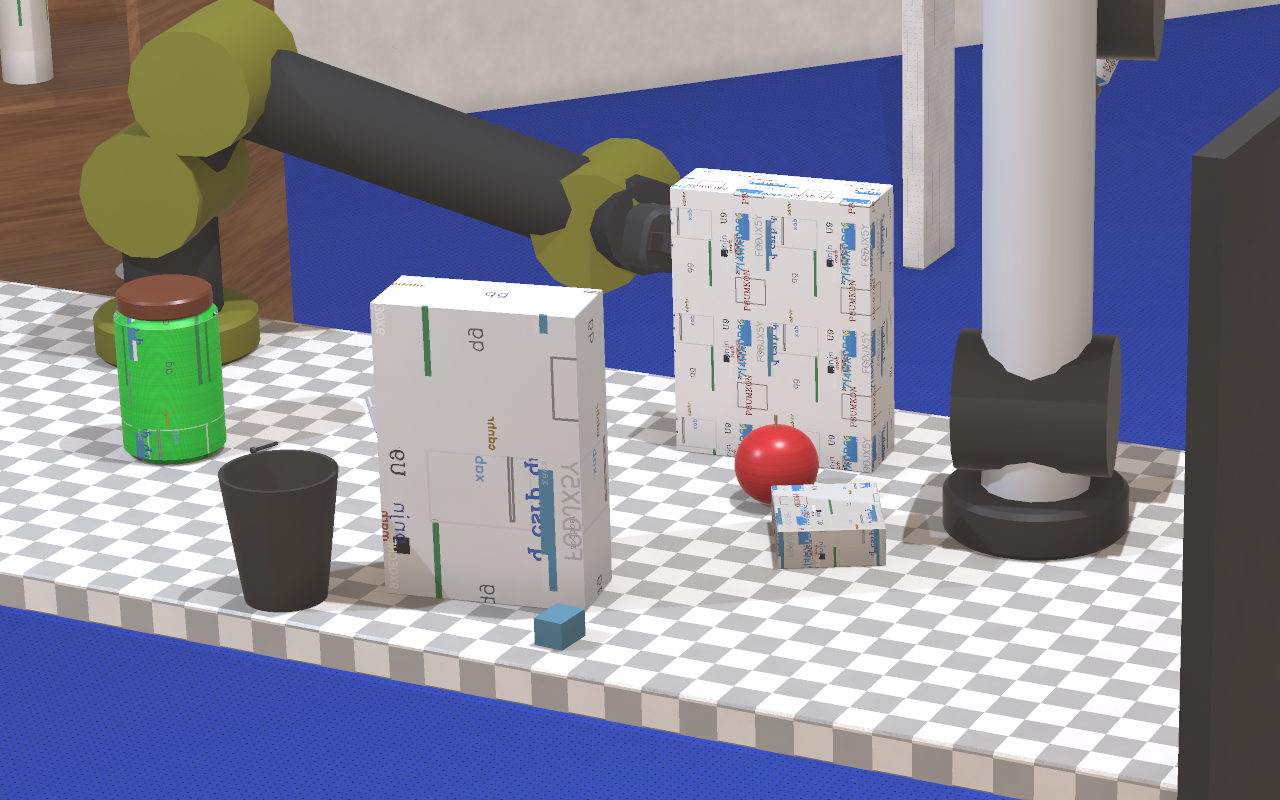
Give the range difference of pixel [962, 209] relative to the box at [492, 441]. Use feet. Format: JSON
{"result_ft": 11}
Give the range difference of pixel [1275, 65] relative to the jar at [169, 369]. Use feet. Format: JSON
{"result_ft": 13}
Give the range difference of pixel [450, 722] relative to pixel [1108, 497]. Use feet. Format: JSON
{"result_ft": 5}
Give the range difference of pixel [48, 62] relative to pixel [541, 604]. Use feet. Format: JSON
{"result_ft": 6}
